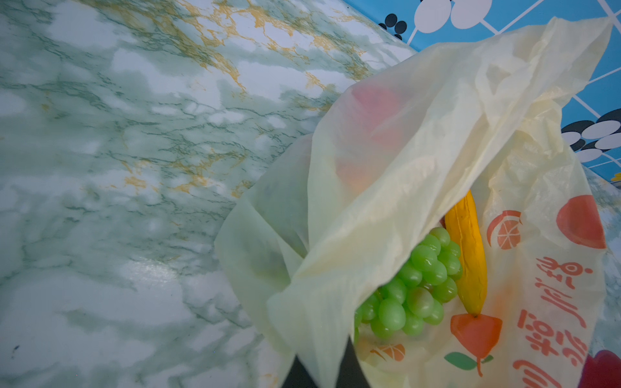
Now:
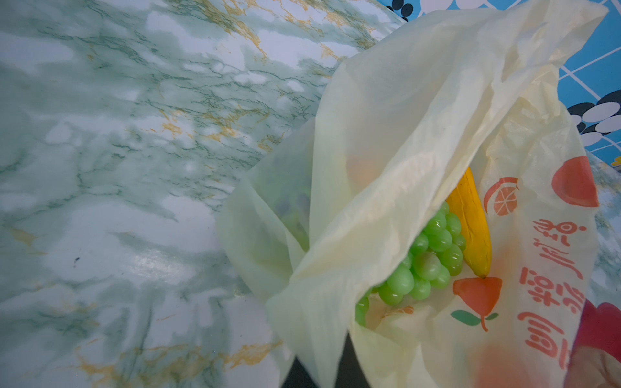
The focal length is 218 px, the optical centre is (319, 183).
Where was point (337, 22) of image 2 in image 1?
[325, 46]
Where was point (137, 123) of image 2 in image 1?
[95, 180]
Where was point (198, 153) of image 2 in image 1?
[164, 209]
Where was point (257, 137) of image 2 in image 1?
[231, 184]
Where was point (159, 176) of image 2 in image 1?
[118, 239]
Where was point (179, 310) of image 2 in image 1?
out of view
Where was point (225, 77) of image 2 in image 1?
[198, 118]
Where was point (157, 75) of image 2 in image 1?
[120, 122]
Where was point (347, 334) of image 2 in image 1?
on the gripper
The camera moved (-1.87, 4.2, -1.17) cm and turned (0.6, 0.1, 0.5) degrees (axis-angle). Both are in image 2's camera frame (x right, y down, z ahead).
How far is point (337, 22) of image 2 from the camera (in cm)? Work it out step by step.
Same point in image 1: (325, 46)
Lens distortion: small, but non-square pixels can throw off triangulation
Estimated depth: about 29.8 cm
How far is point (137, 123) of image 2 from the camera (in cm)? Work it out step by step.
Same point in image 1: (95, 180)
Lens distortion: small
Corrected for the turn = (95, 180) rotated by (-0.6, -0.1, -0.5) degrees = (94, 184)
Parallax in y = 184 - 123 = 61 px
Pixels from centre = 184 - 183 = 1 px
Depth = (focal length * move down - pixels from centre * move ahead) / parallax = (218 * 4.2 - 1 * (-1.17)) / 61 = (915.6 - (-1.17)) / 61 = 916.77 / 61 = 15.0 cm
